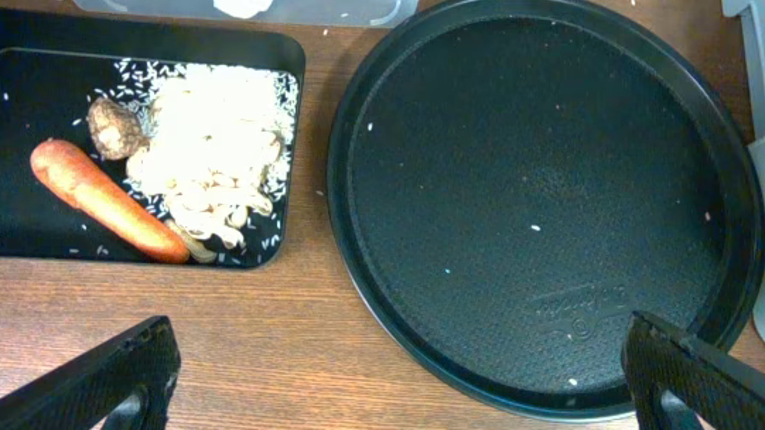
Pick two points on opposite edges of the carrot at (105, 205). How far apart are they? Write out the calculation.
Actual span ≈ 12.1 cm
Edges: (38, 146), (170, 262)
Span in the image = √((170 - 38)² + (262 - 146)²) = 176 px
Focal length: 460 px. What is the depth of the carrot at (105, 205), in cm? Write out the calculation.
Depth = focal length × actual span / span in the image = 460 × 12.1 / 176 = 31.6 cm
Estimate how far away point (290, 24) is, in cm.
41.4
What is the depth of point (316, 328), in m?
0.332
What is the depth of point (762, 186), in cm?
38.5
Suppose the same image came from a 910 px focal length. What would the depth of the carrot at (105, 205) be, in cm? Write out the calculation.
Depth = focal length × actual span / span in the image = 910 × 12.1 / 176 = 62.6 cm
